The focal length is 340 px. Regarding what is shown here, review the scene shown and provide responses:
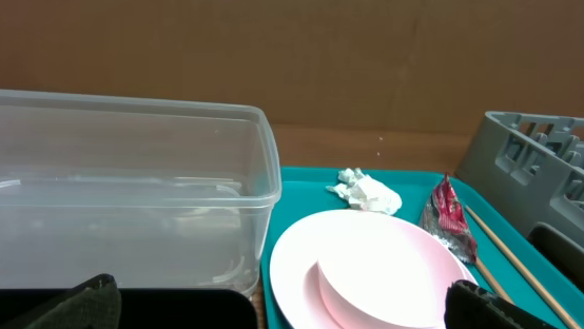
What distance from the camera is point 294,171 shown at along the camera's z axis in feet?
1.481

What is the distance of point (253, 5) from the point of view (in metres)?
0.524

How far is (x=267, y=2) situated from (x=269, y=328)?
45.9cm

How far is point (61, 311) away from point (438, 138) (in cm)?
69.0

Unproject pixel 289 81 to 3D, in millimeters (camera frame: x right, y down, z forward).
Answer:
(-5, -142, 592)

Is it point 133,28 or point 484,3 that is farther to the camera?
point 484,3

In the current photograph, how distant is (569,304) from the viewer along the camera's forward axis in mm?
328

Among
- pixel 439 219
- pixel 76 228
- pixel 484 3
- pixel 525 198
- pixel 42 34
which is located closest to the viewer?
pixel 76 228

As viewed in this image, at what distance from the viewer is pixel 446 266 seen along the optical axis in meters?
0.292

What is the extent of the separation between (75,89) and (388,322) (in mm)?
575

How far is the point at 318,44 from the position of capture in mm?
568

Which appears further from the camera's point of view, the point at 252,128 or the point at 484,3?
the point at 484,3

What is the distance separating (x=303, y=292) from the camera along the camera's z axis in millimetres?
284

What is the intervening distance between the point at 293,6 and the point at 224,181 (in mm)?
302

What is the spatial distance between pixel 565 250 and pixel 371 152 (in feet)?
0.931

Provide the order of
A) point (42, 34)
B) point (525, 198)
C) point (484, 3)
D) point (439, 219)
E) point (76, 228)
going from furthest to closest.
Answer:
point (484, 3) > point (42, 34) > point (525, 198) > point (439, 219) > point (76, 228)

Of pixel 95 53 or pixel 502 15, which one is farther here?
pixel 502 15

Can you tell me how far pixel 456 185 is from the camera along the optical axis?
19.12 inches

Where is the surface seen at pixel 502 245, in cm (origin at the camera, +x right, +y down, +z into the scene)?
(23.9, 9.2, 38.9)

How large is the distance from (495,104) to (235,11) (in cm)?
52.6

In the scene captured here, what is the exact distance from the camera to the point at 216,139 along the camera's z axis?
0.390 metres

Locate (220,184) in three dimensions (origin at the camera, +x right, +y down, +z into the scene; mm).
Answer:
(-86, 24, 412)

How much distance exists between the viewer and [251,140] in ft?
1.265
